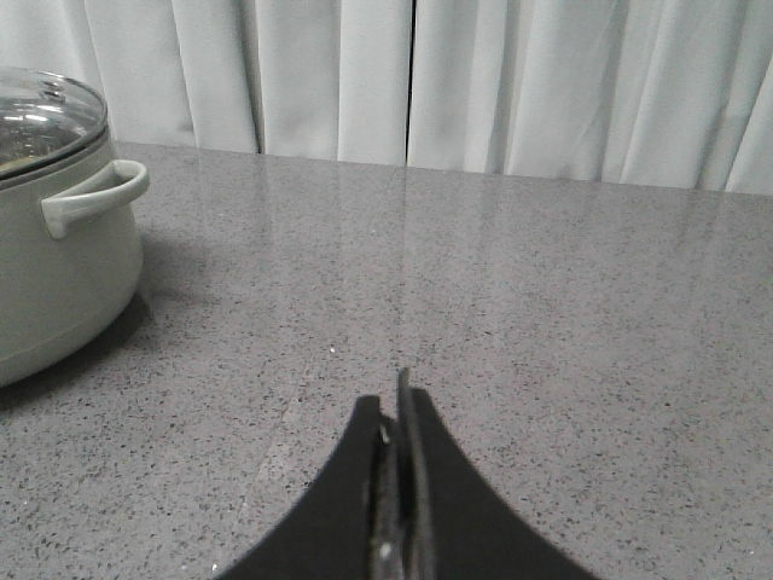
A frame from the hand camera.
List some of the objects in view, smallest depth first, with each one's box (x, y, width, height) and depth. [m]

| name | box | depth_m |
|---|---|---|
| gray pot with lid | [0, 68, 149, 319] | 0.362 |
| white curtain | [0, 0, 773, 193] | 0.670 |

